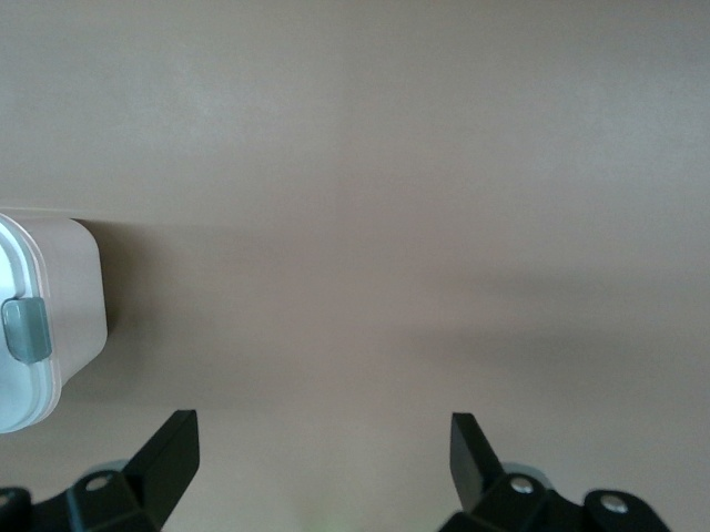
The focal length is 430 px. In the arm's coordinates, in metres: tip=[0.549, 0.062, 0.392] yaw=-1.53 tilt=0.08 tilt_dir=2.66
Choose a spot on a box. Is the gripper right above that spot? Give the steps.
Box: at (67, 299)
Going straight down, the gripper lands at: (359, 256)
Offset right in the picture ≈ -0.321 m
Offset up in the picture ≈ -0.031 m
Picture right, in the arm's axes = (cos(yaw), sin(yaw)) = (cos(-1.53), sin(-1.53)) = (0.041, -0.999)
Picture up, in the arm's axes = (-sin(yaw), cos(yaw)) = (0.999, 0.041)
Move = offset right × picture right + offset up × picture up = -0.321 × (0.041, -0.999) + (-0.031) × (0.999, 0.041) = (-0.044, 0.319) m
Target = tip + move = (0.549, 0.062) + (-0.044, 0.319) = (0.505, 0.381) m
Distance to move = √((-0.044)² + 0.319²) = 0.322 m
Lined up (within 0.02 m)? 0.322 ≥ 0.02, so no
